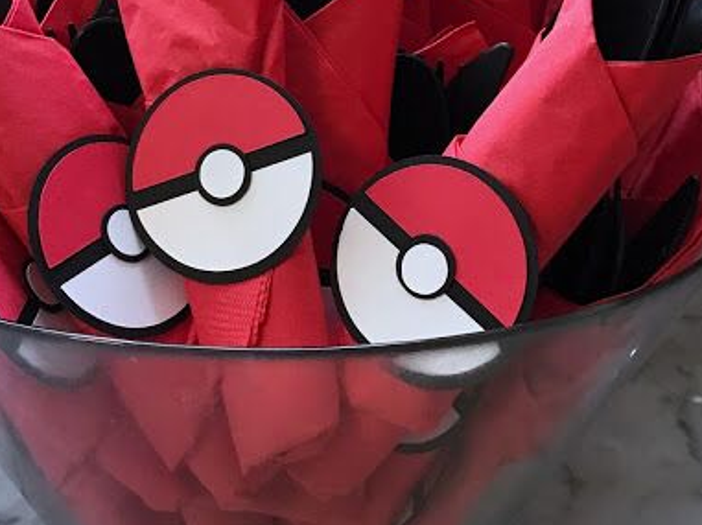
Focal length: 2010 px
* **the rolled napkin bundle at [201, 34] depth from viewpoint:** 54.6 centimeters
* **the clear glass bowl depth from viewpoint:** 58.7 centimeters
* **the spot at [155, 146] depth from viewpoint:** 54.5 centimeters
